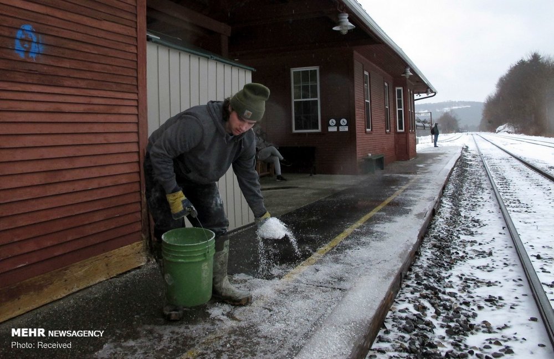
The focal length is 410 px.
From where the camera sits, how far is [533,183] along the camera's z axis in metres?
11.1

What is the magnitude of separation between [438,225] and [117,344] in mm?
5390

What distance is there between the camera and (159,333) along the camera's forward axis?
275cm

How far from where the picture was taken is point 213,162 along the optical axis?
120 inches

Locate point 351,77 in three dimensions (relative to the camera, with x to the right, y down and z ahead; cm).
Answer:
(222, -304, 1227)

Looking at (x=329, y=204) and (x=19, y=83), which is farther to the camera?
(x=329, y=204)

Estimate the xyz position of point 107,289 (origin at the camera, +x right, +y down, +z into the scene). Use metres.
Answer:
(-1.42, 0.92, 3.45)

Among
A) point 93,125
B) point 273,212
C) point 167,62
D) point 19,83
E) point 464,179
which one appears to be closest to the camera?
point 19,83

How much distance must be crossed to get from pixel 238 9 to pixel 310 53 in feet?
13.4

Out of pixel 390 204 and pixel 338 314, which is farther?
pixel 390 204

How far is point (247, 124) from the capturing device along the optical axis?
2.93 meters

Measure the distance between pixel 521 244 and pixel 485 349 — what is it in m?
2.86

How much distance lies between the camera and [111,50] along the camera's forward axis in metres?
3.59

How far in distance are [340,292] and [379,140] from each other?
1260 cm

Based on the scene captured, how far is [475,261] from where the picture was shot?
4809 millimetres

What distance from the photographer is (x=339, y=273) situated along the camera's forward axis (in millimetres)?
3904

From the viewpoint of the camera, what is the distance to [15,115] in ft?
9.36

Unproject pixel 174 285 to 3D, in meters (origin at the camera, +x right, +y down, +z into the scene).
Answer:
(-0.71, 0.73, 2.86)

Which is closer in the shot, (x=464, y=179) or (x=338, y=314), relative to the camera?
(x=338, y=314)

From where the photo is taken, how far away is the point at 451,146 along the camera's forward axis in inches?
1330

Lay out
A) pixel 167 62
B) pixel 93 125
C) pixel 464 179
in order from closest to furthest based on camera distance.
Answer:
pixel 93 125 → pixel 167 62 → pixel 464 179

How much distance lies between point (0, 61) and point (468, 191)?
405 inches

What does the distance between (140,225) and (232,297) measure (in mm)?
1339
